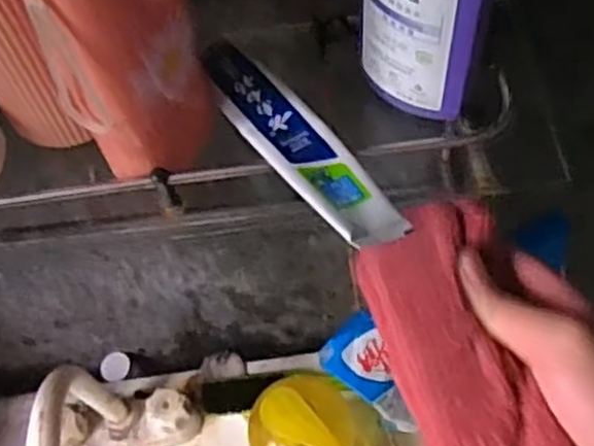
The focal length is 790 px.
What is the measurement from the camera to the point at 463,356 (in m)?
0.363

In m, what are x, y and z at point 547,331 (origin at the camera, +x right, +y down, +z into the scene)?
(0.114, 0.049, 0.355)

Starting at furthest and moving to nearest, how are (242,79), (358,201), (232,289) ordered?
1. (232,289)
2. (242,79)
3. (358,201)

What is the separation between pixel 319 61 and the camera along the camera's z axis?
446mm

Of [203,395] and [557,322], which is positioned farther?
[203,395]

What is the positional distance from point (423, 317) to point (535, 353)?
53 mm

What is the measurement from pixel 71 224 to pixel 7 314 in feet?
0.895

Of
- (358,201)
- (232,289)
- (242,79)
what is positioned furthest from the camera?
(232,289)

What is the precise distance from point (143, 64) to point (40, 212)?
17.6 cm

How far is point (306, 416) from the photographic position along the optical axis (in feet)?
1.725

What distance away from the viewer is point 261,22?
1.452 feet

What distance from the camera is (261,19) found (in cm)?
44.1

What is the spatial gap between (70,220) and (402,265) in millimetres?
214

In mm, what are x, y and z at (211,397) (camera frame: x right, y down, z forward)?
(-85, 173, 795)

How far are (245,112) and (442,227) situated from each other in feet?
0.365

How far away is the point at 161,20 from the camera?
1.017ft

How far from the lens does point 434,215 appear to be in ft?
1.269

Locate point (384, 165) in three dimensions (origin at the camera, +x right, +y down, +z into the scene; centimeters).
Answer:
(4.9, -3.3, 44.0)

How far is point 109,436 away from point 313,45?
0.489m

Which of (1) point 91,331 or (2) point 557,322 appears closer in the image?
(2) point 557,322

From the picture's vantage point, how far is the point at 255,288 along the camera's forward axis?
738 millimetres

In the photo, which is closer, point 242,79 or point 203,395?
point 242,79

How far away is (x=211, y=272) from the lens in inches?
27.45
